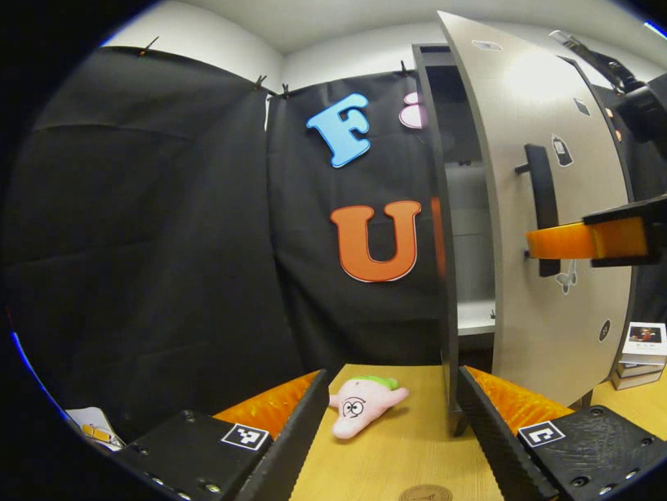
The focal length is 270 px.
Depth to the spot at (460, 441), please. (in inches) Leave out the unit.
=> 14.5
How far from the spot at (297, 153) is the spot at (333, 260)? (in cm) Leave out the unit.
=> 48.6
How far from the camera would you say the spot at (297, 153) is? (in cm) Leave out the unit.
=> 94.4
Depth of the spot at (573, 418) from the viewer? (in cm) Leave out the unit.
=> 4.3
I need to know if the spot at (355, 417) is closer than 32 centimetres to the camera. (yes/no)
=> No
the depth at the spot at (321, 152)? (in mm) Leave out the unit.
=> 919
